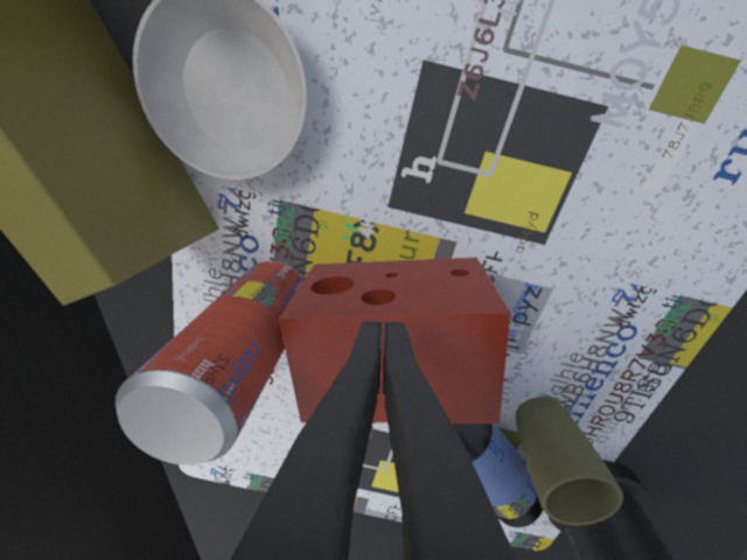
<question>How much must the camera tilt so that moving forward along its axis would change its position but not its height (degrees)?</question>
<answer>66</answer>
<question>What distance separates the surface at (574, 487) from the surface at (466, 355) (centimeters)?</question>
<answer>17</answer>
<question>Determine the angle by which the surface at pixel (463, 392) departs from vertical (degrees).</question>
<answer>90</answer>
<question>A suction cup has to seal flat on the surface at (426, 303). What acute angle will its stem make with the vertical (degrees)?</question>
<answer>90</answer>
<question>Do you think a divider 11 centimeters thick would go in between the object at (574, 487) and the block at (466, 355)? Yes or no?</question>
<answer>no</answer>
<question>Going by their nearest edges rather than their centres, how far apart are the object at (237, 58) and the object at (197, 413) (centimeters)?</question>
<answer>6</answer>
